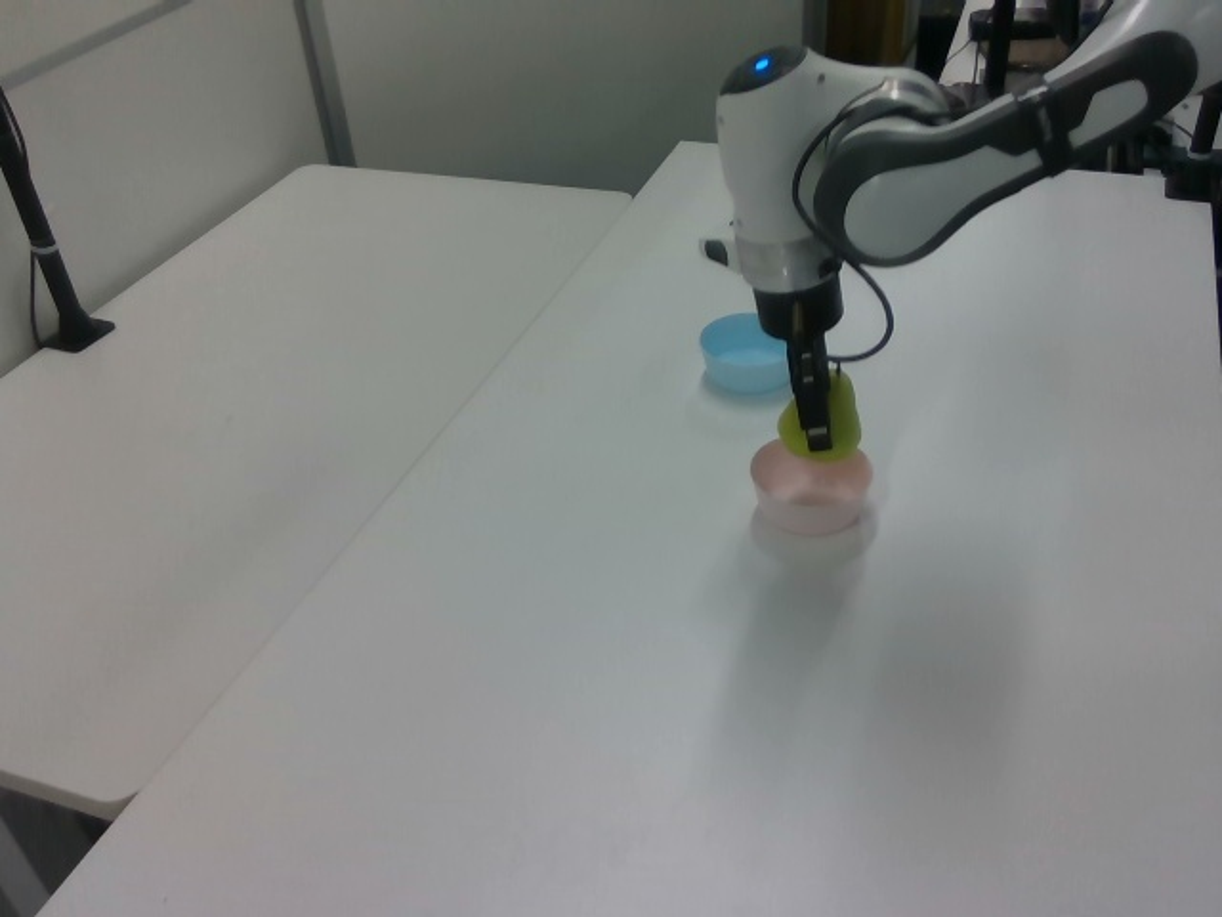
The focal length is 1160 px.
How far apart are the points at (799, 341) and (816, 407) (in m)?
0.060
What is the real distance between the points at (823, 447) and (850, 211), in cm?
29.5
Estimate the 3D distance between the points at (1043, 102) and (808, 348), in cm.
29.6
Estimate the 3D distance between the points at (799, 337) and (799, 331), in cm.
0.6
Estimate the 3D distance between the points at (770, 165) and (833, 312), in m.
0.157
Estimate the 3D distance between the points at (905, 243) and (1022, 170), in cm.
8.9
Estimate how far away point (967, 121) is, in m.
0.793
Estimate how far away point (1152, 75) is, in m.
0.755
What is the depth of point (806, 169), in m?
0.899
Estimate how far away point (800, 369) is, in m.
1.012
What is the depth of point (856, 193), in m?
0.809
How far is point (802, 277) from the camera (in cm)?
95.3
